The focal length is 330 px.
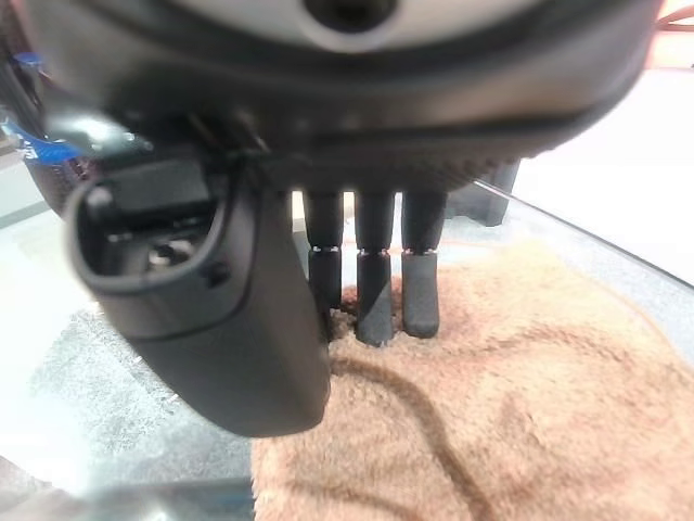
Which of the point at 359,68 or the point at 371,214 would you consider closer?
the point at 359,68

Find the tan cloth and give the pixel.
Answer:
(510, 413)

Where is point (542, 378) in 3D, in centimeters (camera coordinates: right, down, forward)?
(6.9, 3.8, 11.5)

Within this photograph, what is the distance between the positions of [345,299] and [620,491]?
109 mm

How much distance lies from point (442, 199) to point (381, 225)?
0.079ft

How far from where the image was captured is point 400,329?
0.133m

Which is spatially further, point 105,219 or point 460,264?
point 460,264

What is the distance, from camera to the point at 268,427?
0.078 metres

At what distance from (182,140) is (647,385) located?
0.153m

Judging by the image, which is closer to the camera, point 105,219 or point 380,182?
point 105,219

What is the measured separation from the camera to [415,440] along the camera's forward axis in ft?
0.346

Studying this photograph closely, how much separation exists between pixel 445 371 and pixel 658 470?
2.59 inches

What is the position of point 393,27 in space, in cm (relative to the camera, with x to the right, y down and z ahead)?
(0.6, -2.9, 4.0)

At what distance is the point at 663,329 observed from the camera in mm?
175

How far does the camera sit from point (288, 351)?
6.6cm

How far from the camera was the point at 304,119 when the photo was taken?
4.8cm

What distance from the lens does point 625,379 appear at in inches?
4.45

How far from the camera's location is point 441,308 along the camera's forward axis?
0.461 ft
